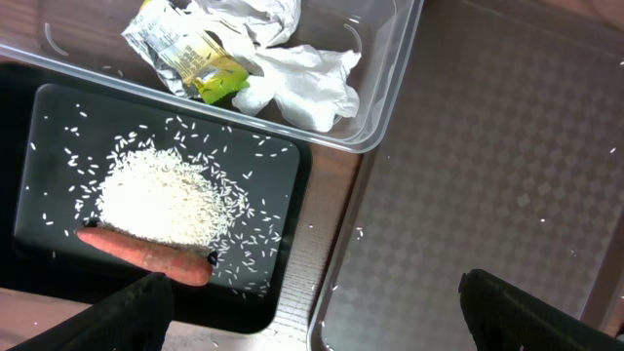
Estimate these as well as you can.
Query: Distance between end-effector fingertips and the black tray at column 76, row 274?
Result: 31.9 centimeters.
